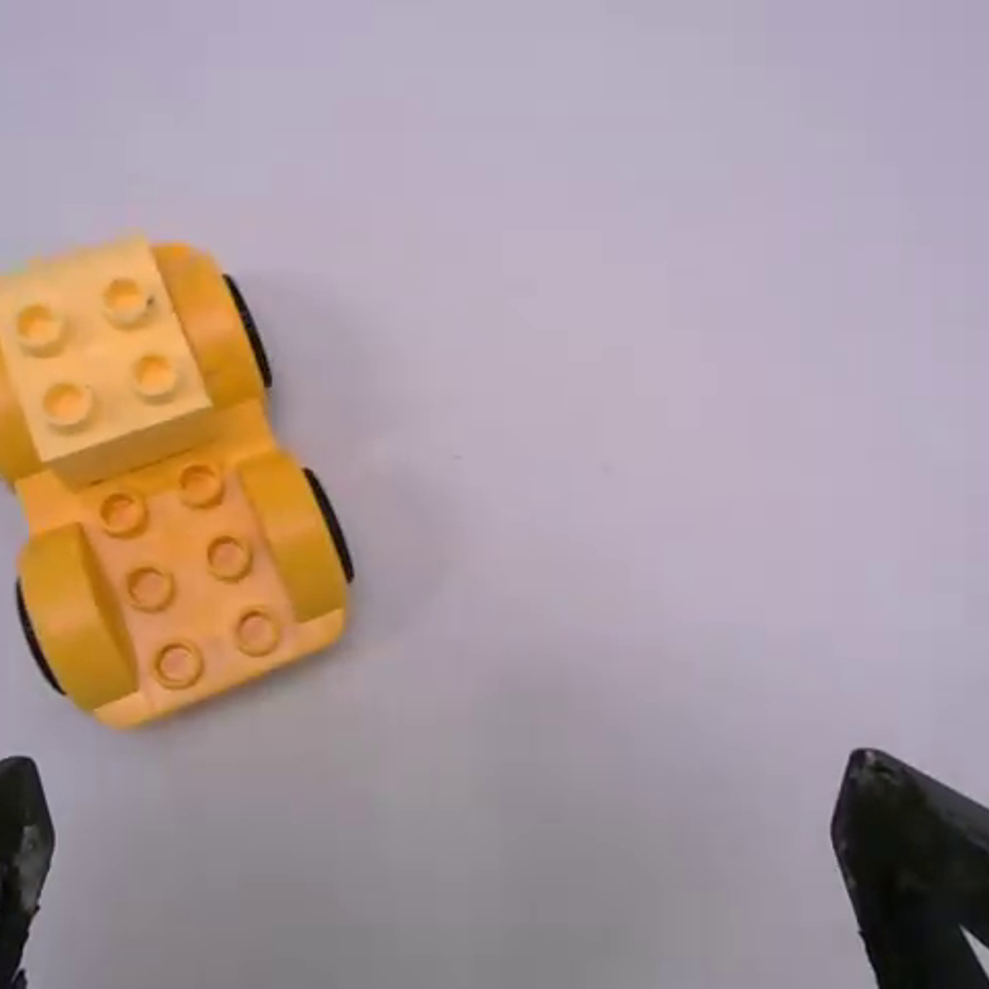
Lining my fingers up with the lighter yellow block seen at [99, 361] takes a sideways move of 6.3 centimeters to the left.
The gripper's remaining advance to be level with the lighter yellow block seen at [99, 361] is 7.4 centimeters.
